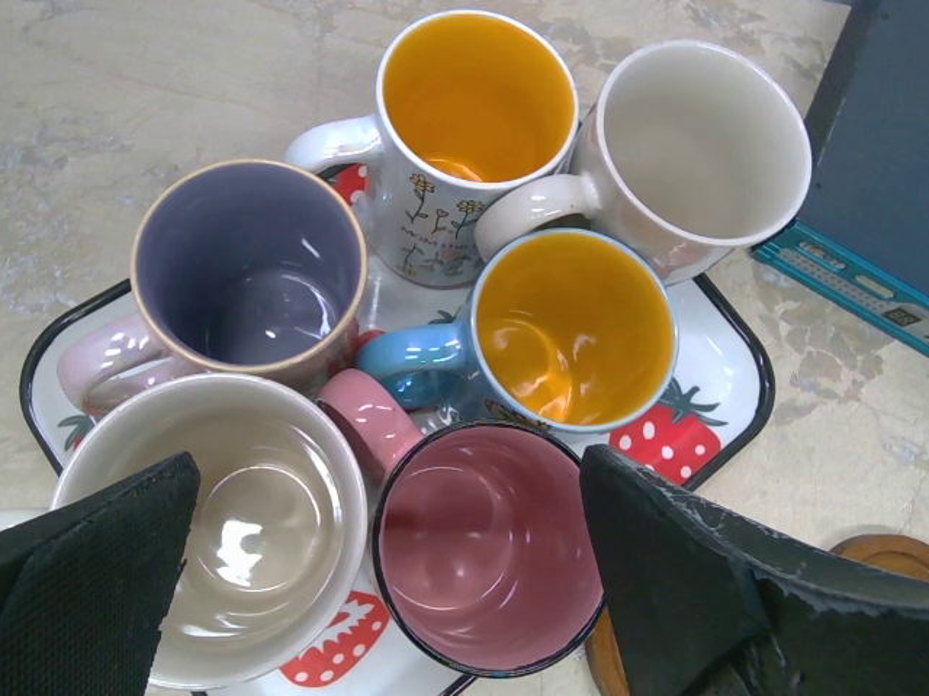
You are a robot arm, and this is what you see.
Input: With image rows numbered from the top starting at zero, is the row number of the purple-lined cup at (x=247, y=257) smaller than that of the pink cup at (x=482, y=544)?
(A) yes
(B) no
Output: (A)
Input: To centre the strawberry tray at (x=687, y=435) in the shot, which way should the camera pan, left or right?
(A) right
(B) left
Output: (A)
Input: Starting a slow upward pan at the bottom of the picture, which would a viewer see before the other: the purple-lined cup at (x=247, y=257) or the pink cup at (x=482, y=544)?
(A) the purple-lined cup
(B) the pink cup
Output: (B)
Input: Which direction should the purple-lined cup at (x=247, y=257) be nudged, left or right, to bring it sideways toward the pink cup at (x=482, y=544) in the picture?
(A) left
(B) right
Output: (B)
